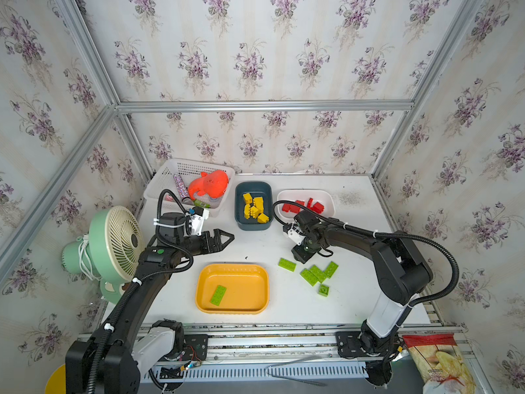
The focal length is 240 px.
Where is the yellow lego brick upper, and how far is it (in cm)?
(262, 218), 103.4 cm
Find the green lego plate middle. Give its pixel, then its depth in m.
(320, 275), 0.886 m
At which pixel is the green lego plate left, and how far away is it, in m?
(217, 297), 0.833 m
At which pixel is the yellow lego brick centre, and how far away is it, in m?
(258, 202), 1.093 m
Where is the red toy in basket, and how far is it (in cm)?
(214, 184), 107.1 cm
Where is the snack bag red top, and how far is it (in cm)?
(441, 368), 66.2 cm
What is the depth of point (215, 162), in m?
1.23
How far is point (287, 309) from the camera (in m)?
0.82
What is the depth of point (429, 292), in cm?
91.4
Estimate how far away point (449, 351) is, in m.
0.70
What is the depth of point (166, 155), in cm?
119.8
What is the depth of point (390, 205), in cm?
119.6
